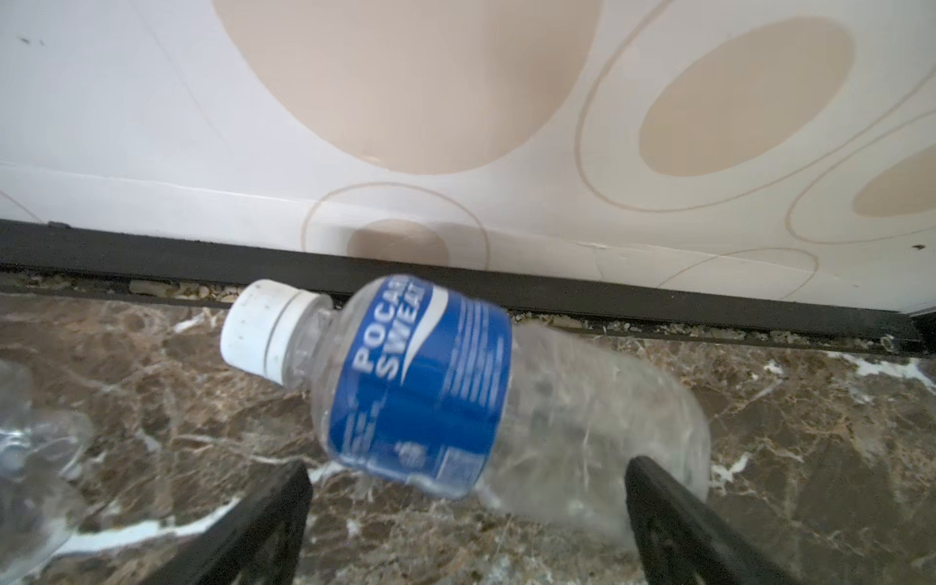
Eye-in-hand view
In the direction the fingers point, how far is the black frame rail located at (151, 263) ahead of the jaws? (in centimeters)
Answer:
around 8.6 centimeters
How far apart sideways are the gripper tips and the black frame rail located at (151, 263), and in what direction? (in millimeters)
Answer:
150 millimeters left
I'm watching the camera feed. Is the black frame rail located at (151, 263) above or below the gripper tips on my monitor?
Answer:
above
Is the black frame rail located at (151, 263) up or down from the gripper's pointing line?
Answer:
up
